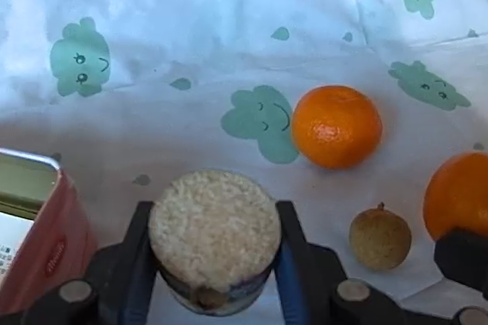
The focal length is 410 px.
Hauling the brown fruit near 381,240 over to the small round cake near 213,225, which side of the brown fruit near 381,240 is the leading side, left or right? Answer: left
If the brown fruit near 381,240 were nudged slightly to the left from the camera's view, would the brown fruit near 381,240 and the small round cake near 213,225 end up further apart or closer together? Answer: closer together
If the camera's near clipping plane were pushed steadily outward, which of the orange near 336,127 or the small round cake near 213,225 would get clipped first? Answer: the small round cake
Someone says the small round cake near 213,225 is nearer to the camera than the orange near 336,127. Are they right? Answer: yes
